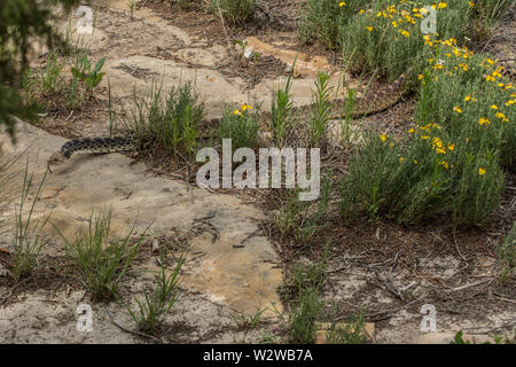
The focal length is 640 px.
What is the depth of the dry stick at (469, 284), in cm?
446.1
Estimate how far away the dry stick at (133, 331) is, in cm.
386.7
